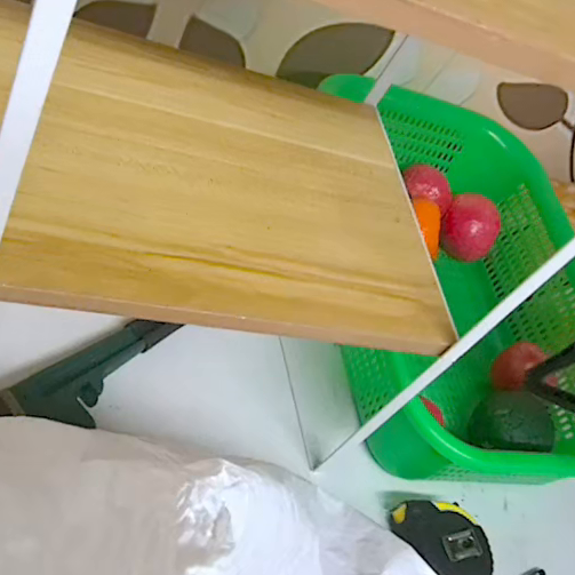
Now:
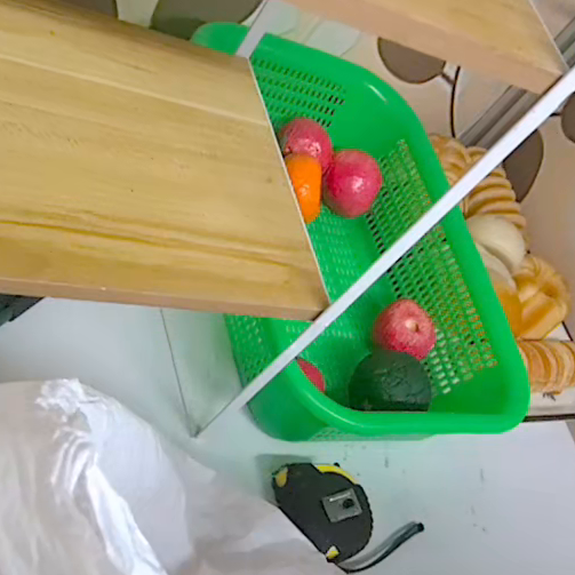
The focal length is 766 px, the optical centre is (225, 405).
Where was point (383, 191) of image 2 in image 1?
[502, 236]
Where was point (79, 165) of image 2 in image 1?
[221, 204]
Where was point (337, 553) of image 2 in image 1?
out of view
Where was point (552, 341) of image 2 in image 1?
out of view
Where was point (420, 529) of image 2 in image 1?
out of view
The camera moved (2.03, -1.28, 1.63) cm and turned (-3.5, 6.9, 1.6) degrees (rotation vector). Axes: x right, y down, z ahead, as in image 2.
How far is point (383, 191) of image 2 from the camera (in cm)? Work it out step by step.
Same point in image 1: (502, 236)
Lens distortion: small, but non-square pixels can throw off triangulation
Depth by eye ≈ 78.1 cm
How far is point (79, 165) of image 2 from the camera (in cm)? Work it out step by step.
Same point in image 1: (221, 204)
Lens distortion: small, but non-square pixels can throw off triangulation
Depth by eye ≈ 40.9 cm
